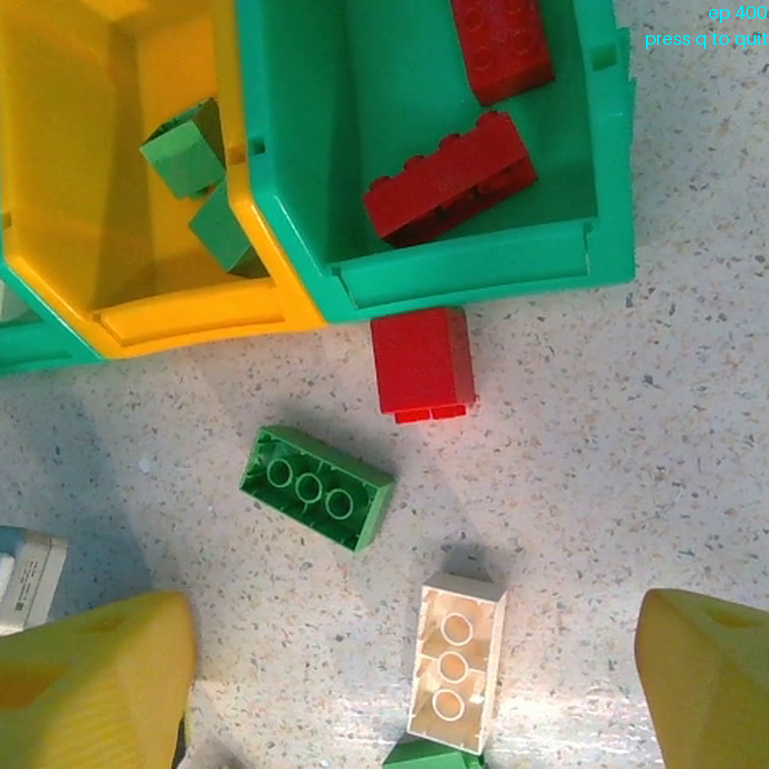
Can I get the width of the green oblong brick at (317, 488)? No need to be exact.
4 cm.
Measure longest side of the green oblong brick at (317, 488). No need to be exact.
7 cm.
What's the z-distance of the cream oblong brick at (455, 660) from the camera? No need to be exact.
25 cm.
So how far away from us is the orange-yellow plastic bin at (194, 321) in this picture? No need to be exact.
28 cm.
